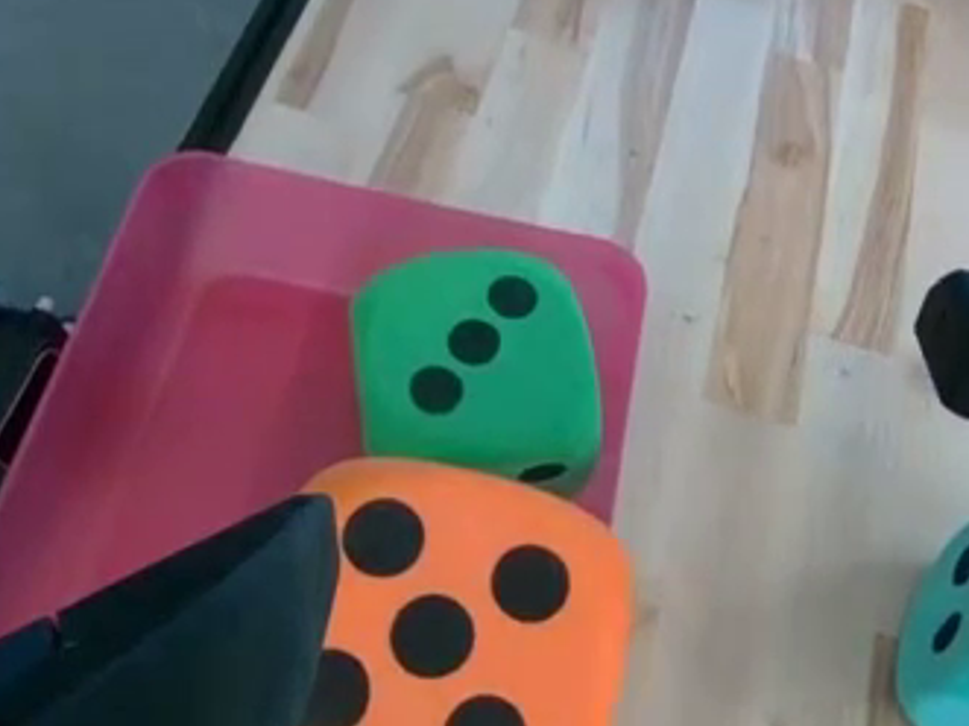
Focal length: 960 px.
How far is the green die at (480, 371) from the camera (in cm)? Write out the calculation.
Actual size ≈ 7.8 cm
Endpoints: (355, 371), (595, 371)
Apparent size = 595 - 355 = 240 px
Depth = focal length · actual size / apparent size = 960 · 7.8 / 240 = 31.2 cm
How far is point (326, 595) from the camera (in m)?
0.104
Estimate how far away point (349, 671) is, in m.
0.190
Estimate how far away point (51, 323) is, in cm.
31.9
